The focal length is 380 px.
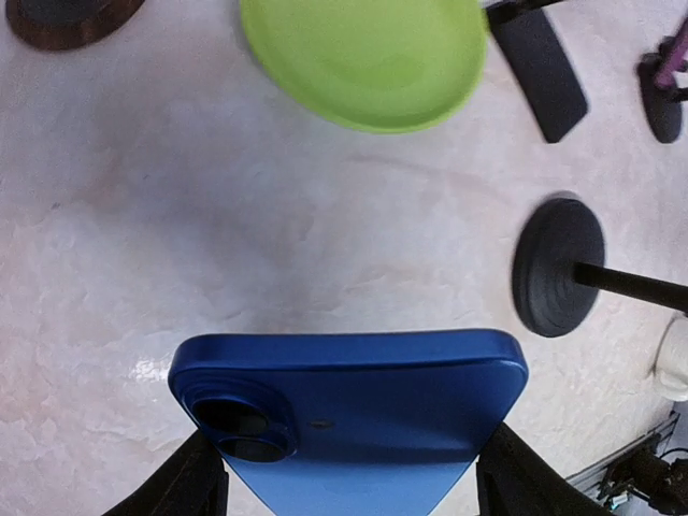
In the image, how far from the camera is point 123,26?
150 millimetres

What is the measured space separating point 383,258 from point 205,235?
0.100 meters

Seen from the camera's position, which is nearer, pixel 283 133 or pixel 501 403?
pixel 501 403

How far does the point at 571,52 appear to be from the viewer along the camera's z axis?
0.837 feet

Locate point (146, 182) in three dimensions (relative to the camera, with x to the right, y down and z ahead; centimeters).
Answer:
(-9.9, -3.8, 17.0)

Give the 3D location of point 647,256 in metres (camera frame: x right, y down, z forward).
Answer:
(0.347, -0.003, 0.340)

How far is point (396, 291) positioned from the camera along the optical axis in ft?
0.743

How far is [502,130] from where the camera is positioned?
238 millimetres

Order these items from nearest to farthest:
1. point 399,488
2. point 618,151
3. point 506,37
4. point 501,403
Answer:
point 501,403
point 399,488
point 506,37
point 618,151

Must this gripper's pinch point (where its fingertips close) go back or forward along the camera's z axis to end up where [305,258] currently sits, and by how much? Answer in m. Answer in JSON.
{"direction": "forward", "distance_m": 0.110}

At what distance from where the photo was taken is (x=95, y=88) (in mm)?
152

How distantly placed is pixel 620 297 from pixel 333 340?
0.389m

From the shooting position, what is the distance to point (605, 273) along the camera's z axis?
9.09 inches

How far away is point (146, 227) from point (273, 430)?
0.138m

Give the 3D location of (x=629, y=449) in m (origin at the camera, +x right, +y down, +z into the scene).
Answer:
(0.447, 0.301, 0.427)

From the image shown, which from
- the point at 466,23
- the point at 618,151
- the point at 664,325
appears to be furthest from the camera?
the point at 664,325

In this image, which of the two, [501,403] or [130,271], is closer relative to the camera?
[501,403]

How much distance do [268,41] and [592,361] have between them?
0.395 m

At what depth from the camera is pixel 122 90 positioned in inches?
6.18

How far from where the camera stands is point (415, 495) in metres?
0.109

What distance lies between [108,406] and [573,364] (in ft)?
1.243

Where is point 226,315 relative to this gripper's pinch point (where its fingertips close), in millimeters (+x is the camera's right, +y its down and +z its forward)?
(-64, -21, 100)

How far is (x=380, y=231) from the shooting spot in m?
0.217

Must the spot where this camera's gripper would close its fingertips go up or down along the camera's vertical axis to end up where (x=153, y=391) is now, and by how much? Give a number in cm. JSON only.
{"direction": "down", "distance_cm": 2.3}

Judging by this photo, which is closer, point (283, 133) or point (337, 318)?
point (283, 133)

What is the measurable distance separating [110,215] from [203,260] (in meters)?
0.055

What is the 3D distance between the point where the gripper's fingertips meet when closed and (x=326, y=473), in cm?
1.2
